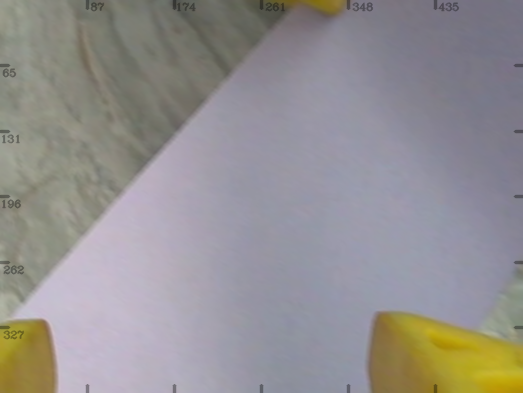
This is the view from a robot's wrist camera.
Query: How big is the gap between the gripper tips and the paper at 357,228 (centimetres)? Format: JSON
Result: {"answer_cm": 9.4}
